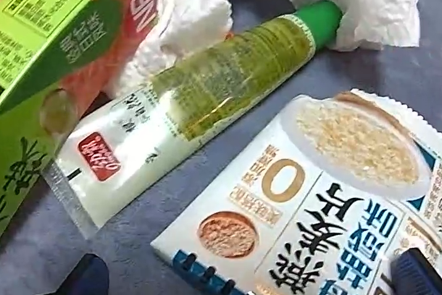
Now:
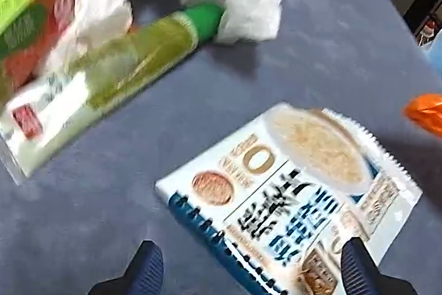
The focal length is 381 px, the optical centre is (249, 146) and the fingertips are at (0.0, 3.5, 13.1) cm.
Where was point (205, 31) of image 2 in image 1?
[322, 36]
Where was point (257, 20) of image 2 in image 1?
[395, 23]
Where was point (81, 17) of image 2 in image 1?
[167, 18]
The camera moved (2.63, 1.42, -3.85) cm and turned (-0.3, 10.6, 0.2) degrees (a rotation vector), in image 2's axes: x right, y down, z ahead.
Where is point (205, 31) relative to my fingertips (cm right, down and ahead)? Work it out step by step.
In image 1: (322, 36)
Lens distortion: too large to triangulate
Estimated depth ≈ 20.3 cm
Right of the camera ≈ -2.4 cm
Down from the camera ≈ -6.4 cm
Offset = (right, down, depth) - fingertips = (-2.4, -6.4, 20.3) - (0.0, 3.5, 13.1) = (-2.4, -9.9, 7.2) cm
Between the fingers? no
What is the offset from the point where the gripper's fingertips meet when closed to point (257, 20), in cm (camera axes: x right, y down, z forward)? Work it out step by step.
In image 1: (395, 23)
Lens distortion: too large to triangulate
Estimated depth ≈ 18.1 cm
Right of the camera ≈ 0.4 cm
Down from the camera ≈ -6.2 cm
Offset = (right, down, depth) - fingertips = (0.4, -6.2, 18.1) - (0.0, 3.5, 13.1) = (0.4, -9.7, 5.0) cm
Between the fingers? no
